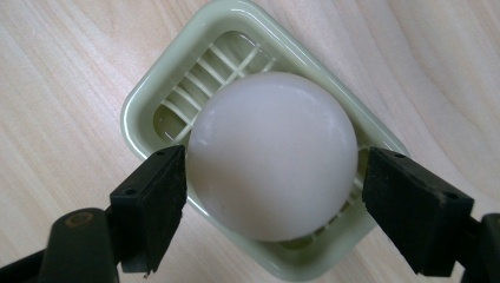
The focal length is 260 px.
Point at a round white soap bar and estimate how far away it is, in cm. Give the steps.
Position in the image: (271, 160)
Opposite edges: (188, 156), (356, 156)
Size in pixels = 356 - 188 = 168 px
Physical size ~ 5.6 cm
Distance from the camera = focal length * physical size / size in pixels = 260 * 5.6 / 168 = 8.7 cm
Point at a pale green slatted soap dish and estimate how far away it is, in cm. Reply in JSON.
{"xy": [231, 44], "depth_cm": 12.9}
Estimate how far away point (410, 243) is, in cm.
7.2
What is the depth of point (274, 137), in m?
0.073
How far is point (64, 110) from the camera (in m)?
0.146
